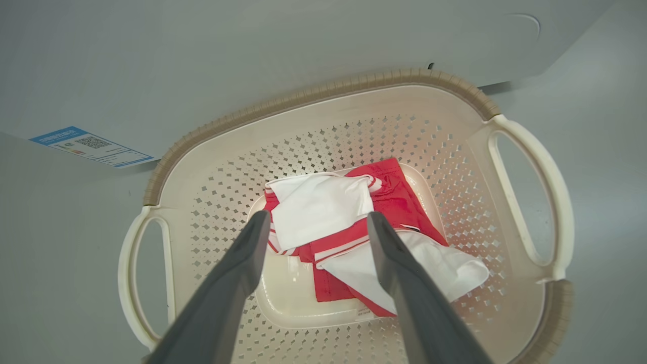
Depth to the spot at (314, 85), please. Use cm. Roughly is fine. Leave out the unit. 22
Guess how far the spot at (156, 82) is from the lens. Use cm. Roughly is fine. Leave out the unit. 19
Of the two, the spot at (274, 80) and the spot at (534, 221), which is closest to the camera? spot at (274, 80)
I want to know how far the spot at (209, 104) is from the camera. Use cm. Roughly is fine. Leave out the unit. 23
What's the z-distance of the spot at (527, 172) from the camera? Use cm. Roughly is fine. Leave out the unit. 33
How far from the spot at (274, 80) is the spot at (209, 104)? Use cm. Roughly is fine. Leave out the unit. 7
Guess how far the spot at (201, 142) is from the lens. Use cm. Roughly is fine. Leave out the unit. 20
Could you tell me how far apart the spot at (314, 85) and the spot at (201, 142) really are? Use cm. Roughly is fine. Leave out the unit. 11
